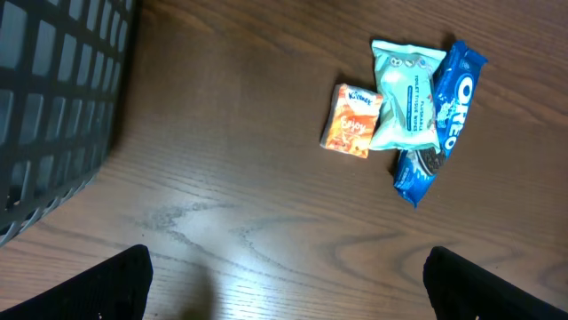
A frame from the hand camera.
the point at <431, 206> depth estimate: 0.376 meters
est. distance the point at <287, 206> to the point at <532, 77>: 0.363 meters
range to the point at <326, 36>: 0.326 meters
